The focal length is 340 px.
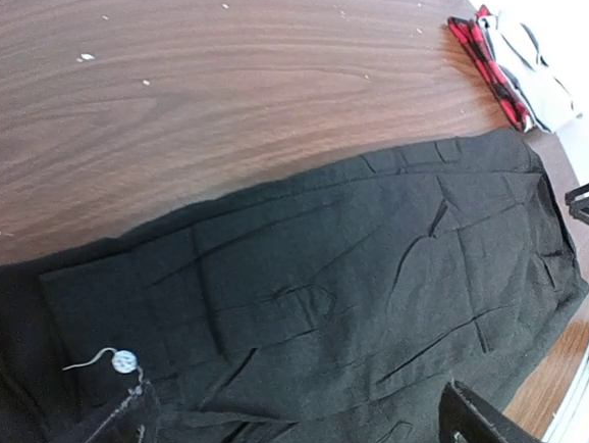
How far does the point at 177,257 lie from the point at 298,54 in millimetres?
213

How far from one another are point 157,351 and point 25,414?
0.275 ft

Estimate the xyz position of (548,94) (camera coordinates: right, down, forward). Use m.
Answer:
(0.406, -0.205, 0.420)

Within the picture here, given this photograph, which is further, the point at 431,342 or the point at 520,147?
the point at 520,147

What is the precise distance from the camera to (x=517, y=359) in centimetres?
26.8

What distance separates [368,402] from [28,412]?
201 millimetres

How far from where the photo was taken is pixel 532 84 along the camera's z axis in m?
0.428

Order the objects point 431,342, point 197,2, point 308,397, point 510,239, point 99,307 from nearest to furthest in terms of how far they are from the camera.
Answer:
point 99,307 < point 308,397 < point 431,342 < point 197,2 < point 510,239

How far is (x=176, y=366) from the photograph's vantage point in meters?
0.162

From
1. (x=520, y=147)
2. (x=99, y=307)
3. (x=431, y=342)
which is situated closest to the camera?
(x=99, y=307)

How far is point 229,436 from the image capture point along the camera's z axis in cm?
15.9

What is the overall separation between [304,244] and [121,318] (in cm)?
11.8

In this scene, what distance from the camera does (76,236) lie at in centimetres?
17.1

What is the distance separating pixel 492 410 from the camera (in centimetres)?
6.9

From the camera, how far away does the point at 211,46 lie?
25.1cm

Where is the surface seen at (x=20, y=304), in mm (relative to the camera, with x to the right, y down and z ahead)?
(-146, 43, 139)

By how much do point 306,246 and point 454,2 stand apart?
625 millimetres

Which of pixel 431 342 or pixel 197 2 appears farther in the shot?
pixel 197 2

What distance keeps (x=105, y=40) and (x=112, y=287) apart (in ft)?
0.627

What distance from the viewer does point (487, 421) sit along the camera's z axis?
0.065 metres

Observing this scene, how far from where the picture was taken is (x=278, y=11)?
0.299m

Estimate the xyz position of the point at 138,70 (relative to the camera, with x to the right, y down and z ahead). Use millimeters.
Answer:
(-115, -111, 218)

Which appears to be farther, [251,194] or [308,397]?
[251,194]
